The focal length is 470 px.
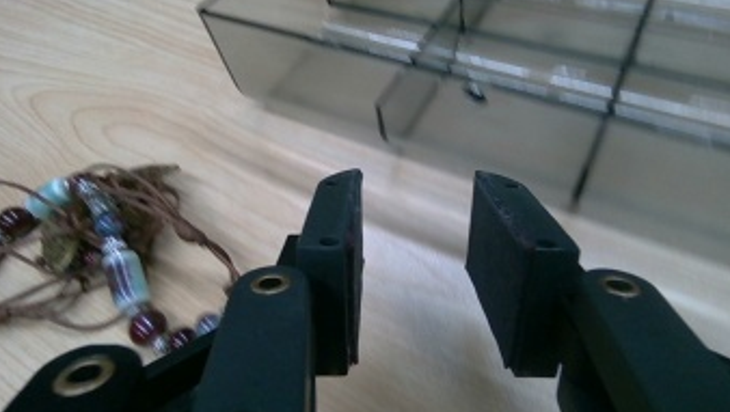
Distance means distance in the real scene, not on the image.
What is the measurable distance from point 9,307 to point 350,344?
4.99 inches

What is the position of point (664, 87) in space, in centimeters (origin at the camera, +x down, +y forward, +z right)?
(-4.1, 15.6, 10.3)

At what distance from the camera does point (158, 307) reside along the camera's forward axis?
0.458ft

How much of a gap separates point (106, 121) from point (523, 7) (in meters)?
0.178

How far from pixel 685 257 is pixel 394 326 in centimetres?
8.0

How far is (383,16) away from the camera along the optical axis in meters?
0.201

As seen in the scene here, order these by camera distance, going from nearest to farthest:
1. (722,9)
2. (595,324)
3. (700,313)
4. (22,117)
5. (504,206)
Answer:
(595,324)
(504,206)
(700,313)
(722,9)
(22,117)

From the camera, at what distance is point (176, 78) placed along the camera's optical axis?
0.662 feet

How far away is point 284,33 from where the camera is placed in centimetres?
12.8

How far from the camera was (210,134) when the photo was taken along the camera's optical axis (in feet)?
0.584

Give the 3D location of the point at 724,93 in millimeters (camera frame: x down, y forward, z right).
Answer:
(-37, 151, 120)

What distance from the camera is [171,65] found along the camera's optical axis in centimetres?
20.8

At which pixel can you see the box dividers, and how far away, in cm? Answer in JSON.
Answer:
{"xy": [614, 74], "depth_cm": 16.3}

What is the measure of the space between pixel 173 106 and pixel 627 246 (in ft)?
0.561

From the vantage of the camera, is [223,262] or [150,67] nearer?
[223,262]

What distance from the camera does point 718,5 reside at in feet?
0.574

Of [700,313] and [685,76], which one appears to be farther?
[685,76]

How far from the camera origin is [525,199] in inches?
3.38
